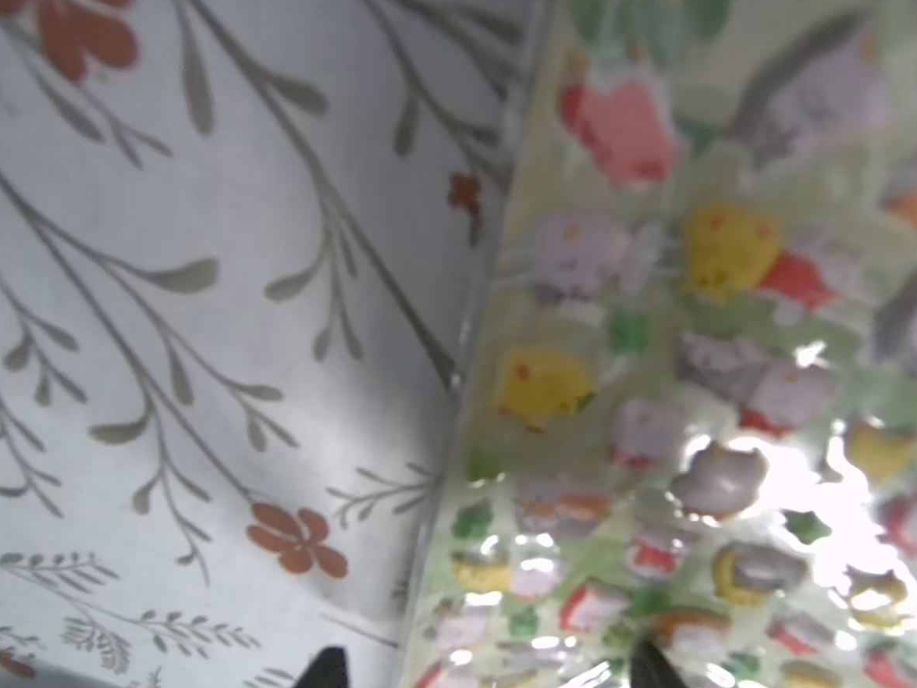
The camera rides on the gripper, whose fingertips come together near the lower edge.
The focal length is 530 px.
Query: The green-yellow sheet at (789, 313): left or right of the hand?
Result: Right.
